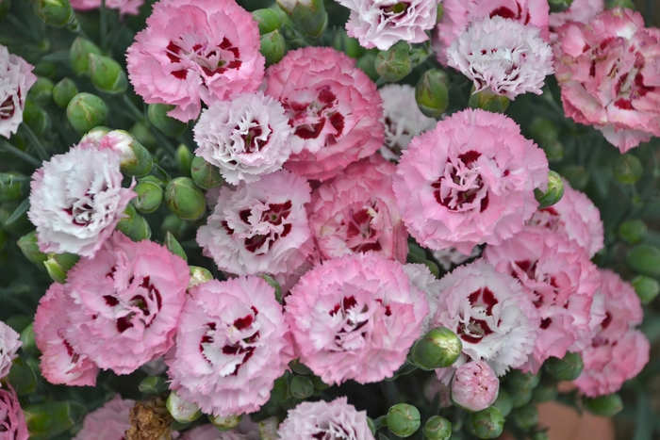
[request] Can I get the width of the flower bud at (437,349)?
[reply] 11 mm
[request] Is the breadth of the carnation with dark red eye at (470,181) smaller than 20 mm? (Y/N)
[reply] N
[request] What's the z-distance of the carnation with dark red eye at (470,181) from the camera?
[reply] 279 mm
